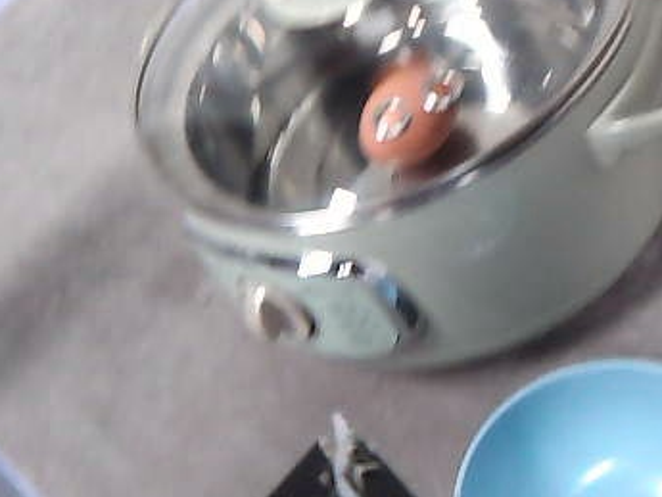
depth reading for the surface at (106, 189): 64.1 centimetres.
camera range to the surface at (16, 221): 66.0 centimetres.
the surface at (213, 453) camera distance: 46.1 centimetres.
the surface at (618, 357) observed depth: 40.1 centimetres.
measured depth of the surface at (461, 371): 43.0 centimetres.
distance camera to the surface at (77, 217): 63.3 centimetres.
